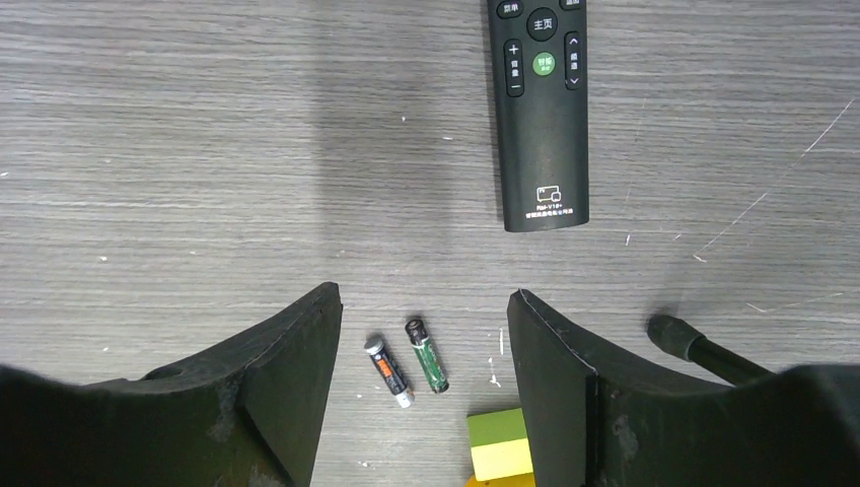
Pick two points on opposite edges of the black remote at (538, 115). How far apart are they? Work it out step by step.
Real size ≈ 3.9 cm
Opposite edges: (496, 116), (586, 114)
Size in the image = √((586 − 496)² + (116 − 114)²) = 90 px
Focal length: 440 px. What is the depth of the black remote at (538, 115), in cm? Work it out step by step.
Depth = focal length × real size / size in the image = 440 × 3.9 / 90 = 19.1 cm
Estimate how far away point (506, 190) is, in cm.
20.1
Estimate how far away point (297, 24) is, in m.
0.184
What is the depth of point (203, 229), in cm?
21.3
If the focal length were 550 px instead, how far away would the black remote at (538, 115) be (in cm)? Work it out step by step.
Depth = focal length × real size / size in the image = 550 × 3.9 / 90 = 23.8 cm
